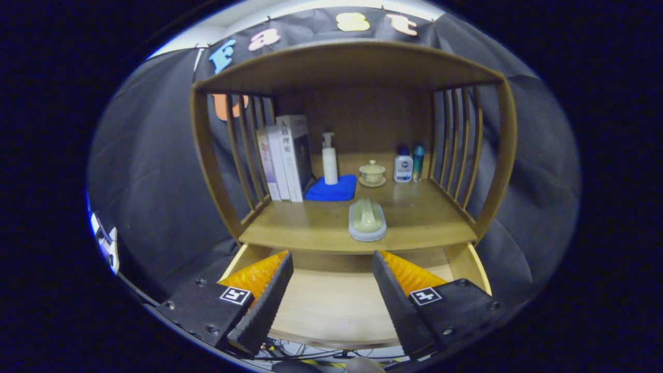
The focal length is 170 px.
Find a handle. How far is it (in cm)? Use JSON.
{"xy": [366, 221], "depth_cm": 29.9}
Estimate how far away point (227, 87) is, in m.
0.235
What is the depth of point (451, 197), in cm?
38.2
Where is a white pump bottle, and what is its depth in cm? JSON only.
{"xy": [329, 159], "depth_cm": 50.9}
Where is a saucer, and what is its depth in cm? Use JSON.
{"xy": [372, 173], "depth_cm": 48.1}
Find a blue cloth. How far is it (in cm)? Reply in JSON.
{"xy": [332, 189], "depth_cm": 48.2}
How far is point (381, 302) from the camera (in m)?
0.250
